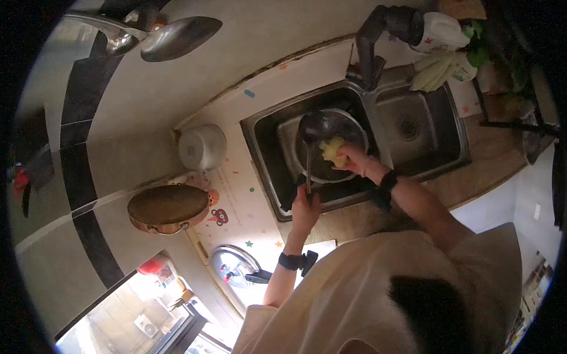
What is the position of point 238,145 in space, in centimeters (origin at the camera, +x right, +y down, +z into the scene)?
(-14.7, -10.3, 58.4)

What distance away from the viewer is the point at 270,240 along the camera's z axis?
627 mm

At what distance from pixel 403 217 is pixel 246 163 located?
485mm

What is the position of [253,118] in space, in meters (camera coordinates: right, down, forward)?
(-0.096, -0.189, 0.563)

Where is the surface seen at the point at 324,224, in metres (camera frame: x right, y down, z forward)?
(0.134, 0.154, 0.572)

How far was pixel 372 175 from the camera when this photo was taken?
1.407 ft

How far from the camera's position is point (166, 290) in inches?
20.15

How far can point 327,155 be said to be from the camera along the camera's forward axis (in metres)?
0.529

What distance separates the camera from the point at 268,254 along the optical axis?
64.1cm

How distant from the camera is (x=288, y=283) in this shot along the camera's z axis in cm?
40.5

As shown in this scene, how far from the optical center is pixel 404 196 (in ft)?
1.154

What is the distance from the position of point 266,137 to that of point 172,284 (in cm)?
73.1

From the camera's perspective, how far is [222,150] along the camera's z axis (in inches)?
23.77

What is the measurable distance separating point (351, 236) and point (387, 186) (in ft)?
0.733

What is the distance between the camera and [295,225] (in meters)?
0.431

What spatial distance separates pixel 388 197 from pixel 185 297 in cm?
82.7
